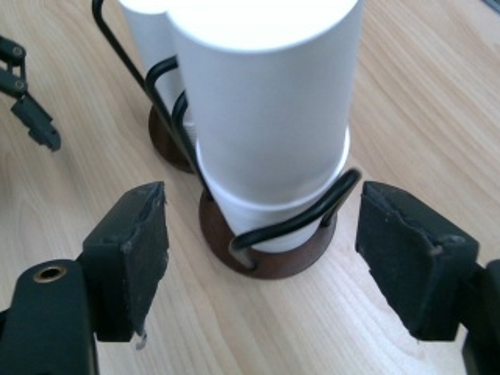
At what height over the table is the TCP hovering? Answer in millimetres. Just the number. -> 161
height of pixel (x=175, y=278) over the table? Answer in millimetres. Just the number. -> 0
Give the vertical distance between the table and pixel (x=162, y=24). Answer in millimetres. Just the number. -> 143
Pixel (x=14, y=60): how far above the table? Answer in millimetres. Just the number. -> 106
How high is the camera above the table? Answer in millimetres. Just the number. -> 269
